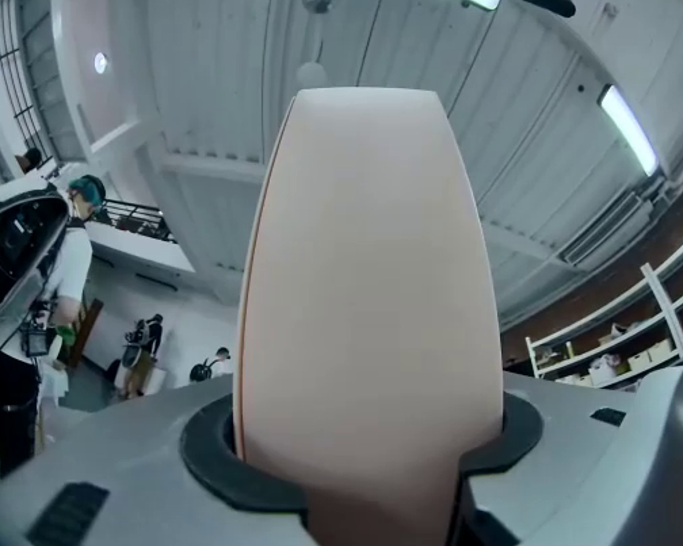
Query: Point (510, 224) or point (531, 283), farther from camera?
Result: Point (531, 283).
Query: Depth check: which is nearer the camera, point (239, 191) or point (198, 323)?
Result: Point (239, 191).
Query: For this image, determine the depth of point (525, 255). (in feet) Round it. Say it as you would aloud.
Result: Eight feet.
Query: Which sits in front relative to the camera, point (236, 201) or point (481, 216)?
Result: Point (481, 216).
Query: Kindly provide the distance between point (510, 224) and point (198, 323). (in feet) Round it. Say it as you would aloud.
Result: Nineteen feet.
